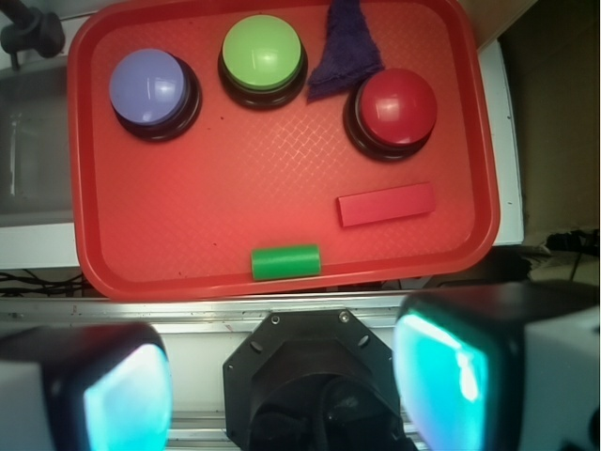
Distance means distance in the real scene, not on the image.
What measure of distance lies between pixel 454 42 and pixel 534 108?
0.352 ft

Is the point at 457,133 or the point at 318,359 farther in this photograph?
the point at 457,133

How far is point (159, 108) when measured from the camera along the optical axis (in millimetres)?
271

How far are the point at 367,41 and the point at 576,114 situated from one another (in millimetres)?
204

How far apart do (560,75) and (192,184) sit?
1.202 ft

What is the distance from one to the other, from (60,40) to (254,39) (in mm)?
218

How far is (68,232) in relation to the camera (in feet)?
0.988

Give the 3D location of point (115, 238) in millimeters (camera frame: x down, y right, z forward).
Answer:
(8, -165, 297)

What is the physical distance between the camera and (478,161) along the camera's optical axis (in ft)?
0.990

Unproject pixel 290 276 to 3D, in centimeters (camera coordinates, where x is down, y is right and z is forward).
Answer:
(4.2, 0.5, 28.0)

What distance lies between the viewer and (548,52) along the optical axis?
26.8cm

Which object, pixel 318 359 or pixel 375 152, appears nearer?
pixel 318 359

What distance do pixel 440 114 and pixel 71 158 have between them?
1.219 ft

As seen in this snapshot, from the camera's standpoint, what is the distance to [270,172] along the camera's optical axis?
0.302m

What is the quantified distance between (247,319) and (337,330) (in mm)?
81

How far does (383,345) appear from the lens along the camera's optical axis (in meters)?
0.260

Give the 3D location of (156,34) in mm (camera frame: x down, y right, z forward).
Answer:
(-202, -133, 305)

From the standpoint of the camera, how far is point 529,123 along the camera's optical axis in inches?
11.85

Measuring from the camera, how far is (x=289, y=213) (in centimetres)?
30.2

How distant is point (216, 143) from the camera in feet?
0.991
